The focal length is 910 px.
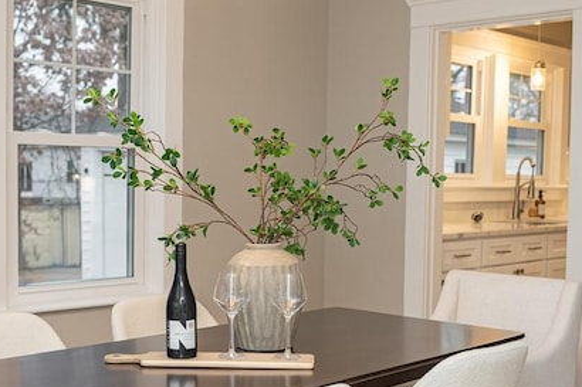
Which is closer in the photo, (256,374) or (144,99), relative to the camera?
(256,374)

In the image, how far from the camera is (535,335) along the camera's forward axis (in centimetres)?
326

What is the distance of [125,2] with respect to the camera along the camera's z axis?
163 inches

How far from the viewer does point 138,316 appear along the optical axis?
308cm

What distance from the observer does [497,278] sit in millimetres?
3441

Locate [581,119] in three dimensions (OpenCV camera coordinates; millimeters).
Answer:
(1274, -323, 4015)

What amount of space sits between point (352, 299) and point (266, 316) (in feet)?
8.27

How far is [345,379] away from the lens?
222 centimetres

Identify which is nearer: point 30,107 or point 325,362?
point 325,362

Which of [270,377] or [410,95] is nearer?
[270,377]

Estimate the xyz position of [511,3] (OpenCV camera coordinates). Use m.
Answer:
(1.03, -0.88, 4.27)

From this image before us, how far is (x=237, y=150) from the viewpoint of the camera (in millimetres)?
4573

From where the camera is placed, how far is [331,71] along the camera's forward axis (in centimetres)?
505

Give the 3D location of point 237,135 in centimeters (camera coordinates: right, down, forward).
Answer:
(-27, -29, 457)

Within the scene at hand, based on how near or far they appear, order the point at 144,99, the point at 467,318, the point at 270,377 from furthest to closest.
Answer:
the point at 144,99, the point at 467,318, the point at 270,377

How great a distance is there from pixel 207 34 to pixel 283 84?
22.3 inches

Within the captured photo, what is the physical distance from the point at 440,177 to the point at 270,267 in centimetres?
60

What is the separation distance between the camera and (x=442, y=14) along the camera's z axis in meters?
4.54

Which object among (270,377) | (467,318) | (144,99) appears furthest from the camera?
(144,99)

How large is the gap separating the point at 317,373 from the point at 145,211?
7.06ft

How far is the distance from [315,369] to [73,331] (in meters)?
1.87

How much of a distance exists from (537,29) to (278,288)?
15.2 feet

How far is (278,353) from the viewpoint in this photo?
246 cm
